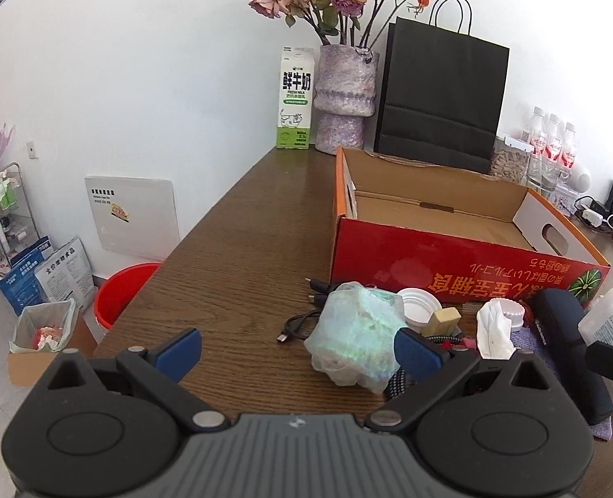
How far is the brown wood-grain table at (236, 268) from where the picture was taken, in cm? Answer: 28.0 centimeters.
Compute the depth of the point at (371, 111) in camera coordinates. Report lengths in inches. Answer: 22.8 inches.
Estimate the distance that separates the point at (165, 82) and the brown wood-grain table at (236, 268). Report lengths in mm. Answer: 720 millimeters.
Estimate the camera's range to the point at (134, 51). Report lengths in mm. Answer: 644 millimeters.
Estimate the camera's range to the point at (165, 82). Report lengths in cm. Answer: 69.4 centimeters.
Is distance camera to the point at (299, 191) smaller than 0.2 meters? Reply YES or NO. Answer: NO.
